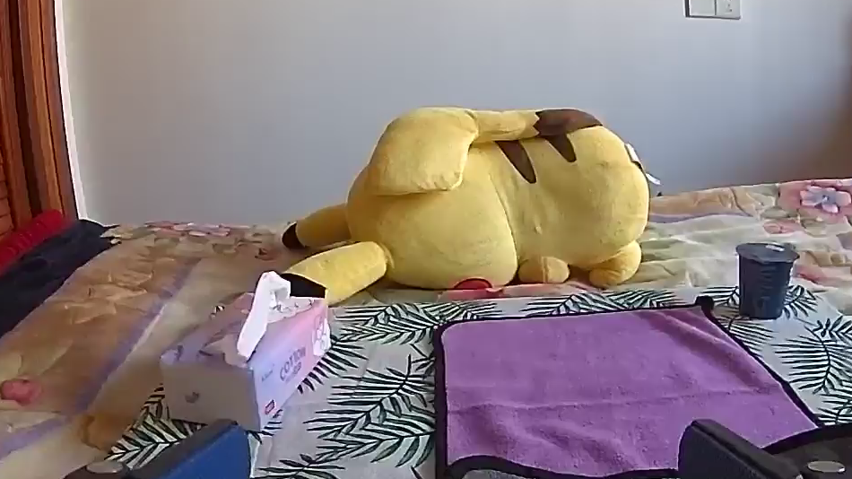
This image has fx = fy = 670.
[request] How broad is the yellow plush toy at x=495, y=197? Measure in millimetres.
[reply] Approx. 202 millimetres
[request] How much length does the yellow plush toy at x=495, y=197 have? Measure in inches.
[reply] Approx. 16.9 inches
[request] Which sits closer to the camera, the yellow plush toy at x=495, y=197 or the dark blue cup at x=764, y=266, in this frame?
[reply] The dark blue cup
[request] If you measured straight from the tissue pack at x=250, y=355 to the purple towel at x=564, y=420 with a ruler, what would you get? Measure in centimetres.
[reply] Approx. 22.3 centimetres
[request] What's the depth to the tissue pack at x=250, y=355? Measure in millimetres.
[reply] Approx. 449 millimetres
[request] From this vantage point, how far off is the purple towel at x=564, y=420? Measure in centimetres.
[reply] Approx. 45.0 centimetres
